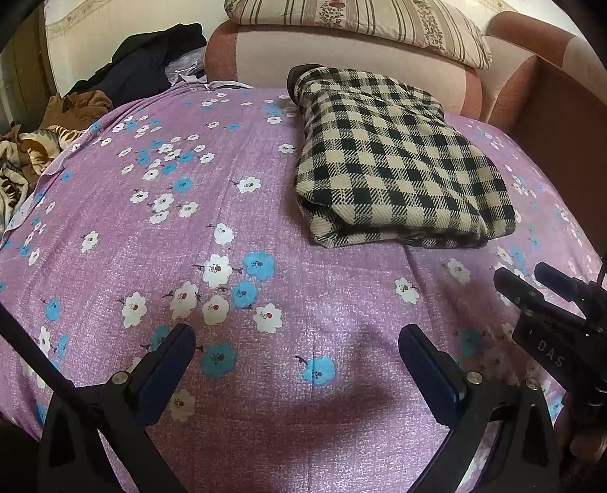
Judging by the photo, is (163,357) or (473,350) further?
(473,350)

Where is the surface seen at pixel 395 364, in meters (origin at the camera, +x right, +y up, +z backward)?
(0.059, -0.074, -0.131)

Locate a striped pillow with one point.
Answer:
(358, 22)

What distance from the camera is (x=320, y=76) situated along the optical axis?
29.4 cm

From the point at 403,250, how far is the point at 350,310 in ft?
0.246

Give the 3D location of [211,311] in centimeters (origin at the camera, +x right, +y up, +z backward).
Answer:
(-6.0, -4.3, -14.6)

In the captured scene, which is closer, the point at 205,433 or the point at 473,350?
the point at 205,433

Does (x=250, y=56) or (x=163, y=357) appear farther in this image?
(x=250, y=56)

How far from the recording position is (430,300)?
0.161 meters

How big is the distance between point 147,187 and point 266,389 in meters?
0.239

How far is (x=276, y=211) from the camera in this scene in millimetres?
209

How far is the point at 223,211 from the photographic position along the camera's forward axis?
20.5 cm

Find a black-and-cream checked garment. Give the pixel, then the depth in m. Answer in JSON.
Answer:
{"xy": [397, 167], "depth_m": 0.183}

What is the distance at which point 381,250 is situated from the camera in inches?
7.51

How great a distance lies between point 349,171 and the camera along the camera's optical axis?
17.3 centimetres

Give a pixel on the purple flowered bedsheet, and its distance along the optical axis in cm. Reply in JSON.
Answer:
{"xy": [182, 229], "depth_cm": 18.9}

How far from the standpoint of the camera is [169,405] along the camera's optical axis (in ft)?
0.339

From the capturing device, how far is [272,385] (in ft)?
0.395

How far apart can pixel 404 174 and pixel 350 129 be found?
0.209ft

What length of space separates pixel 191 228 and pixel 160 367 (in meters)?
0.141
